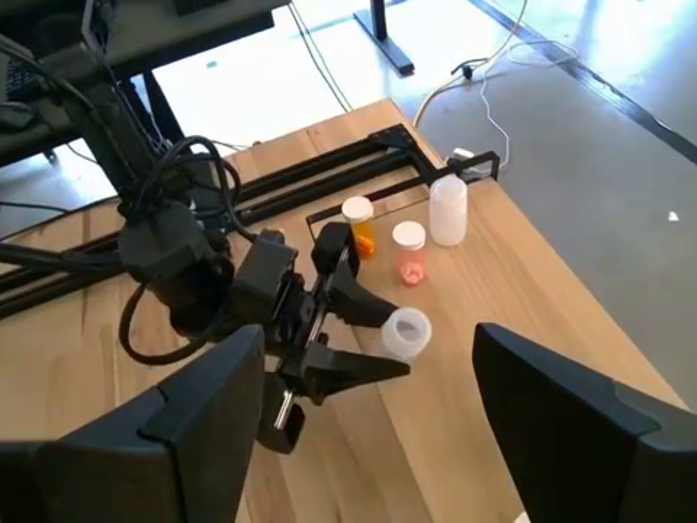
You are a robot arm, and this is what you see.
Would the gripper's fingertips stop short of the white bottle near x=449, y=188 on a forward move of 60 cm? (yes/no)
no
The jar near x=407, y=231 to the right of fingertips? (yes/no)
yes
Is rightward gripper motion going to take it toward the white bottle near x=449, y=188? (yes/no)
yes
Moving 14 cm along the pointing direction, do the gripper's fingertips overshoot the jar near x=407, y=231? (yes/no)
no
